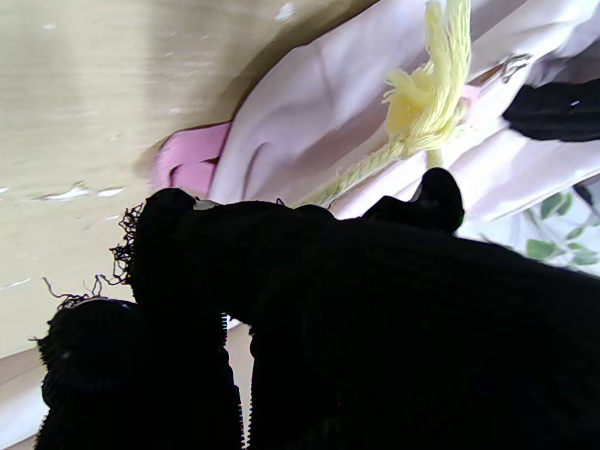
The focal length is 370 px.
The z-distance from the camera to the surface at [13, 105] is six inches.
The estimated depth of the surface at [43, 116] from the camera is six inches.
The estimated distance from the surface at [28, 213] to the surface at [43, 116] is three inches.
